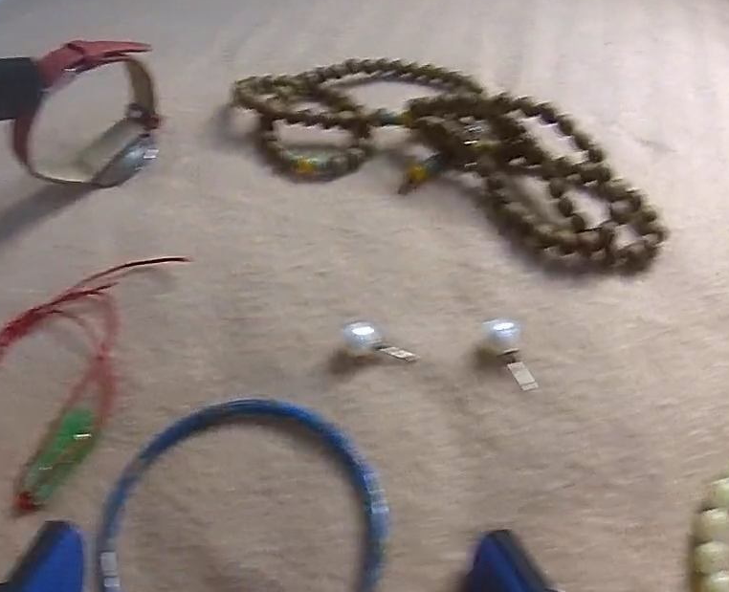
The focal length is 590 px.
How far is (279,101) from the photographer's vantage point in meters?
0.219

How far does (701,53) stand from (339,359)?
0.235 meters

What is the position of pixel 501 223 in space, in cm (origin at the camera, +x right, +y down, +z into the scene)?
(4.1, -2.2, 17.4)

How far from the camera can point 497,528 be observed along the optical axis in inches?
4.75

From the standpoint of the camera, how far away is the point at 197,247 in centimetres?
18.3

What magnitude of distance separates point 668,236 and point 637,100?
0.075 m

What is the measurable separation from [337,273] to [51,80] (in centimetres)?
11.9

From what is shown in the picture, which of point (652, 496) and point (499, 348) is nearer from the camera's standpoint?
point (652, 496)

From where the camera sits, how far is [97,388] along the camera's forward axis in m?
0.155

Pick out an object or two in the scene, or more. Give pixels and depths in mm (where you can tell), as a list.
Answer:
- thin blue bangle [243, 546]
- green pendant [60, 457]: 143 mm

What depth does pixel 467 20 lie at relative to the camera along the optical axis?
0.258 metres

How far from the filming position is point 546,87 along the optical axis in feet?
0.716

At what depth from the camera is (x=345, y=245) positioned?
175 millimetres

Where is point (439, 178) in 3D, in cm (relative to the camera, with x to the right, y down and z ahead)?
(2.5, -3.8, 18.9)

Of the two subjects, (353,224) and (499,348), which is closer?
(499,348)

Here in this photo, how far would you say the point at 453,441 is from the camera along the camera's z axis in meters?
0.135

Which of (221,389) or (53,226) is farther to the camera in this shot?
(53,226)

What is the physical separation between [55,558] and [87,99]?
0.772ft
